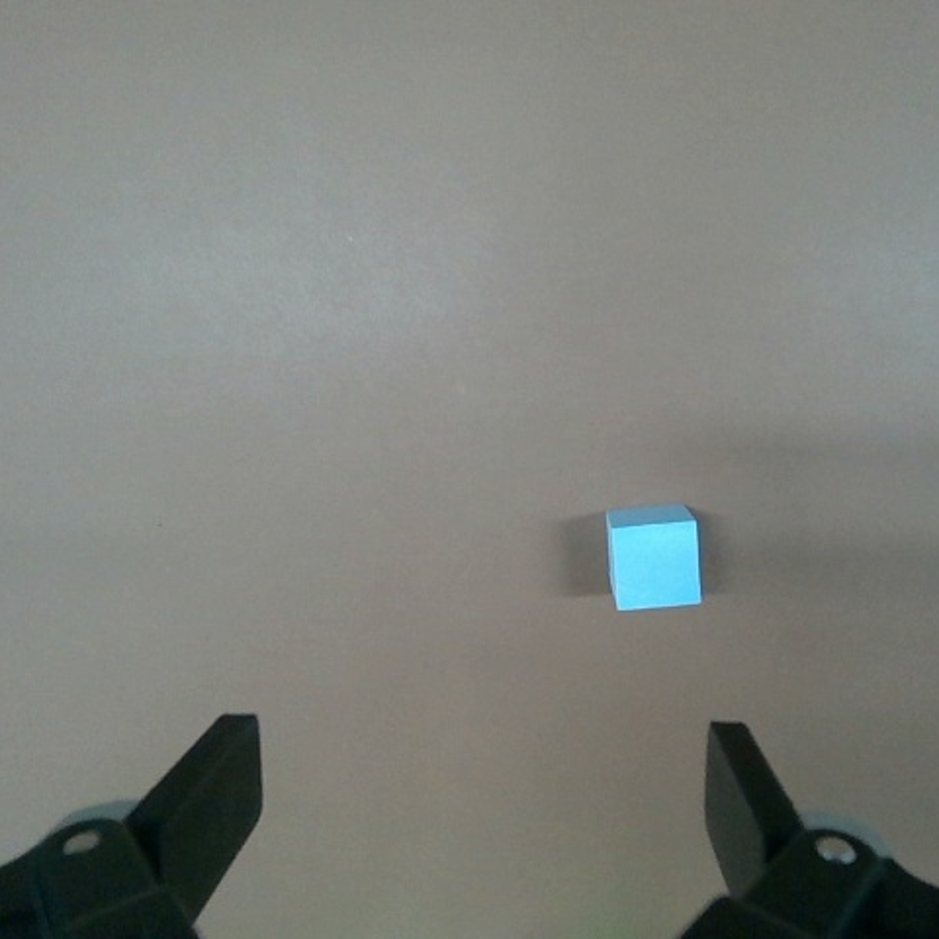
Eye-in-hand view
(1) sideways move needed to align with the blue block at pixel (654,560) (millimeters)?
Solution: right: 97
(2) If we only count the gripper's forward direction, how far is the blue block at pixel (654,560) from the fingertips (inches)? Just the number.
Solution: 14.9
